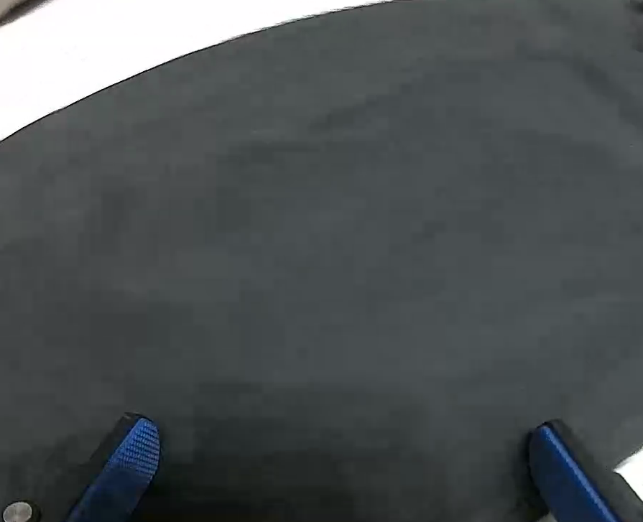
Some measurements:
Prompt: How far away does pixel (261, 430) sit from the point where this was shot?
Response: 12.0 cm

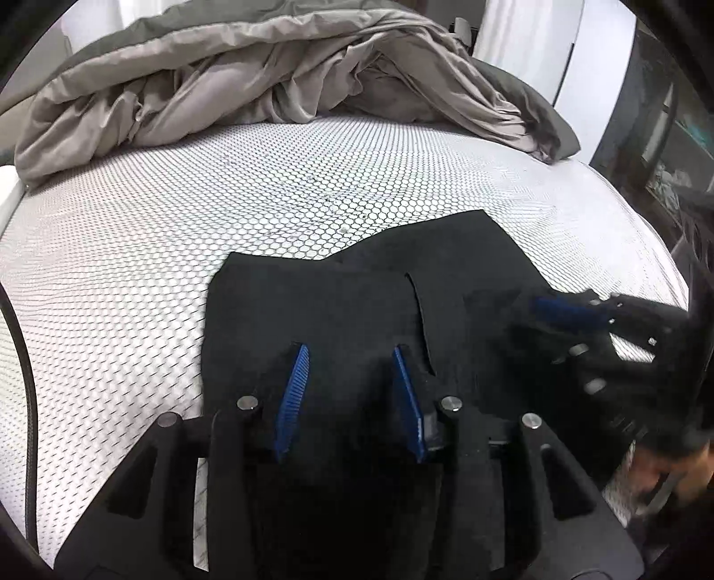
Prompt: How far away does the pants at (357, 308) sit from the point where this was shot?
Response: 15.2 cm

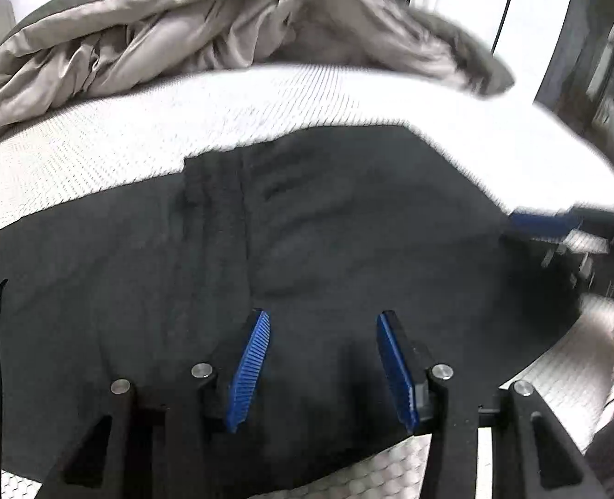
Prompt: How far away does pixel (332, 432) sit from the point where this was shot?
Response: 12.3 cm

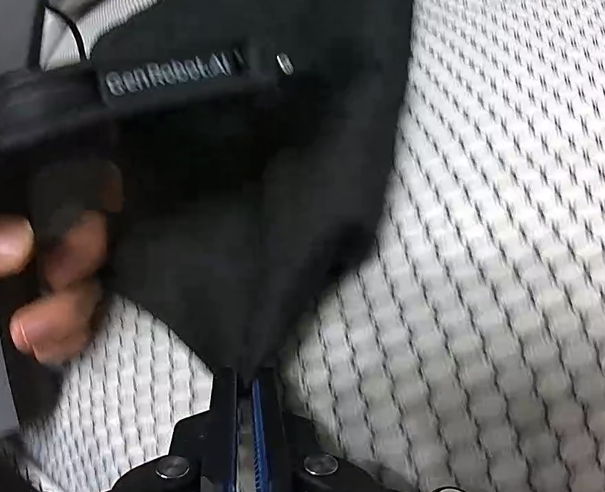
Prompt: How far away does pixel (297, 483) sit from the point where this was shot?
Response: 7.5 cm

